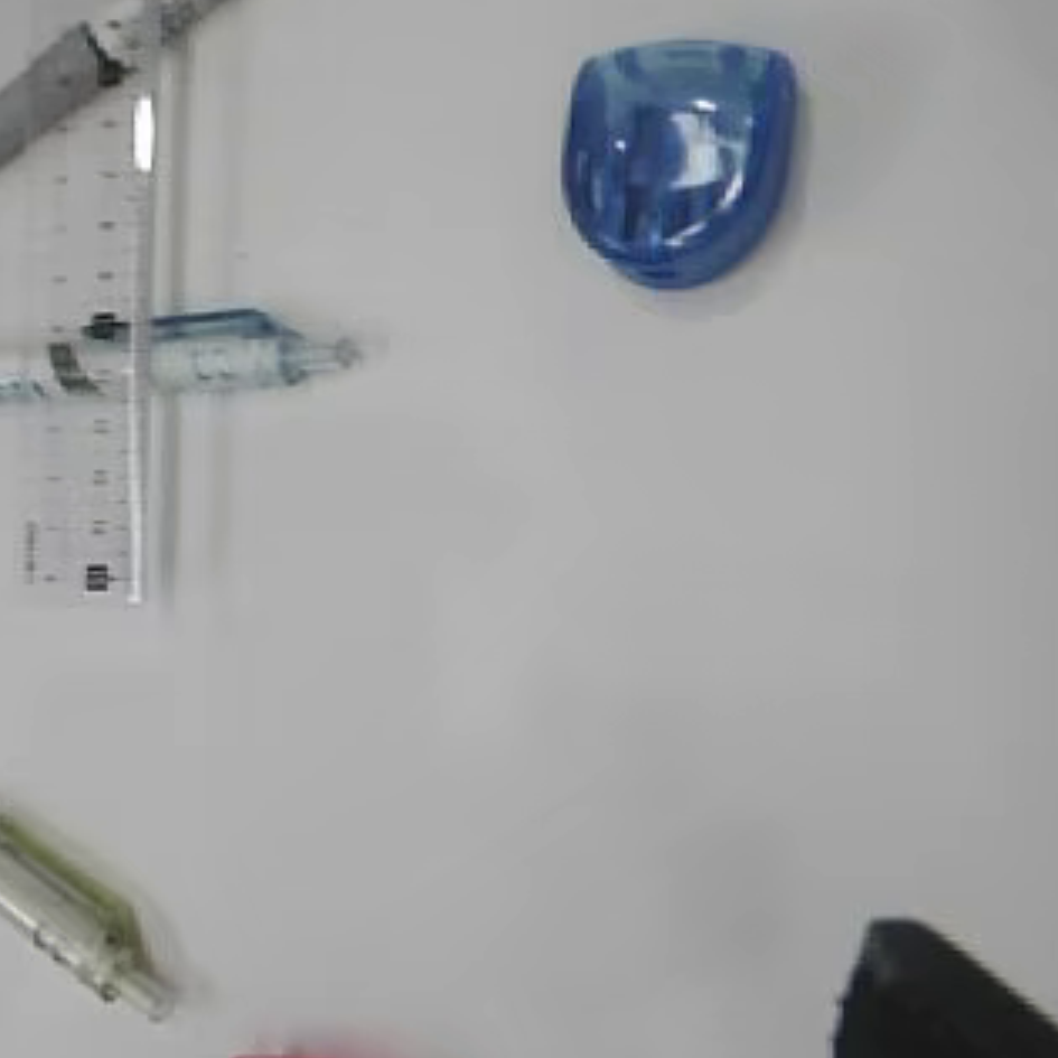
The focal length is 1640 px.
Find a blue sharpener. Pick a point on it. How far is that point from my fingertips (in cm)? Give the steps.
Where the fingertips would meet: at (380, 974), depth ≈ 12.1 cm
Blue sharpener: at (676, 156), depth ≈ 27.6 cm
Ahead = object depth - fingertip depth = 27.6 - 12.1 = 15.5 cm
Right of the fingertips ≈ 4.8 cm
Down from the fingertips ≈ -10.4 cm
Total distance = √(ahead² + right² + down²) = √(15.5² + 4.8² + (-10.4)²) = 19.3 cm
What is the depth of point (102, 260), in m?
0.328
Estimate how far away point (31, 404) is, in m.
0.339
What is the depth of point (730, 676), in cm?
28.6
